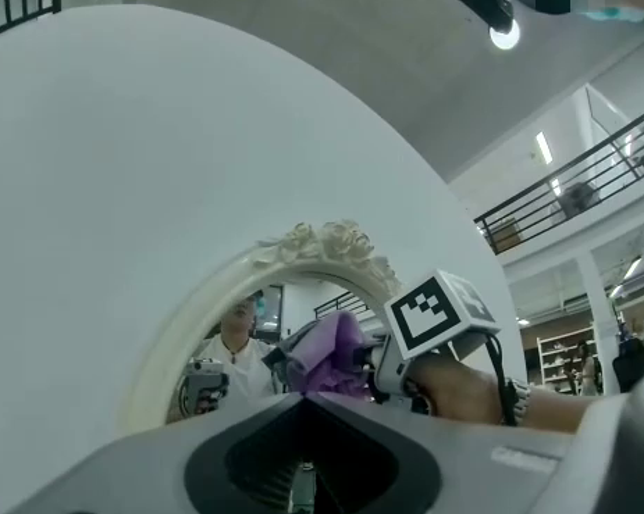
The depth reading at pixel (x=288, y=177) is 0.385m.
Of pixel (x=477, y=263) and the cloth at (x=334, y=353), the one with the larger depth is pixel (x=477, y=263).
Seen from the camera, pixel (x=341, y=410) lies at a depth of 0.076m.
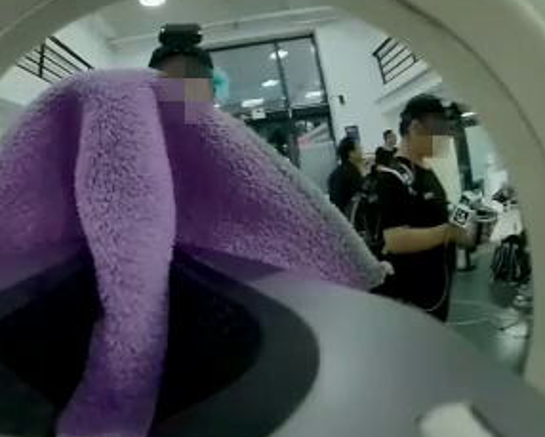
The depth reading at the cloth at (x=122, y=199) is 0.083m.
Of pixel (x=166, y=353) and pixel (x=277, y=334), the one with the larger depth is pixel (x=166, y=353).
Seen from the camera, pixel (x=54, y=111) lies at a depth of 0.073m.
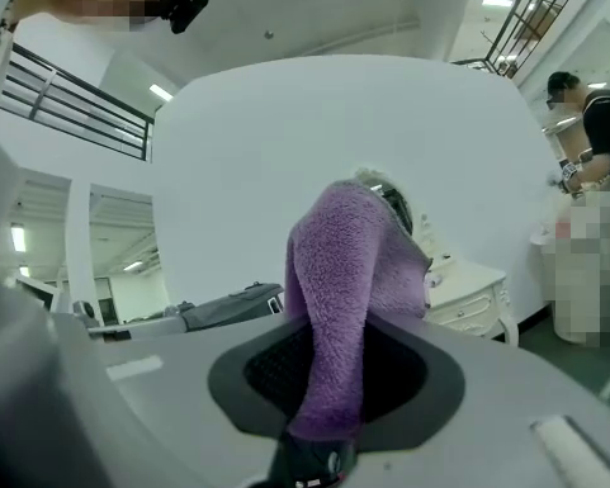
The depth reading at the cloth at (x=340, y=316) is 0.092m.
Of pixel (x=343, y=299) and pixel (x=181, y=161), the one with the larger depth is pixel (x=181, y=161).
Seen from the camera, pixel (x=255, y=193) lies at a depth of 1.524m.
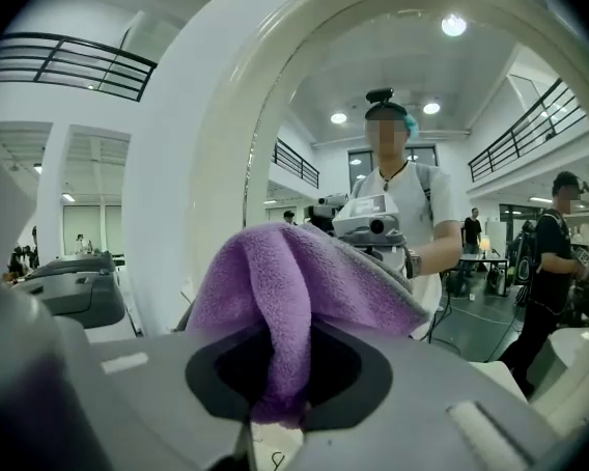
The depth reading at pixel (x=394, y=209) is 0.198m.
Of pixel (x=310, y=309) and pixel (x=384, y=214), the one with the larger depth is pixel (x=384, y=214).
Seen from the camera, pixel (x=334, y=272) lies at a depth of 0.096m.
